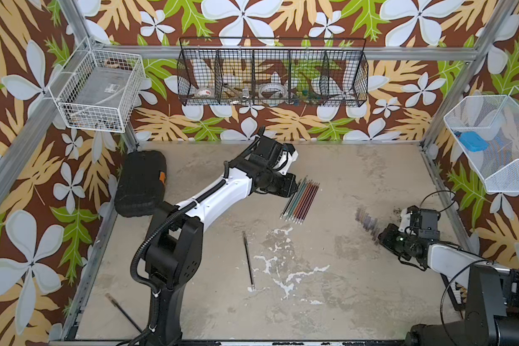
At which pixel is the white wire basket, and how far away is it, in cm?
(91, 101), 83.0 cm
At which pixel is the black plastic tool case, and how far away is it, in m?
(141, 186), 1.019 m
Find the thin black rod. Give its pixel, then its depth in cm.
(115, 304), 84.1 cm
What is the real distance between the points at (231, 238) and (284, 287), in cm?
22.4
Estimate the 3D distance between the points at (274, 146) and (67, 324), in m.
0.764
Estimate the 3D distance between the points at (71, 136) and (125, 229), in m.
0.322
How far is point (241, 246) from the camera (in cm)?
95.5
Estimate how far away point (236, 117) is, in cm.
118.7
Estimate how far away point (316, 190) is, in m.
1.082
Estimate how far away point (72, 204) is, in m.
0.882
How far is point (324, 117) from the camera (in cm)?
117.8
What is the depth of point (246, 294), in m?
0.865
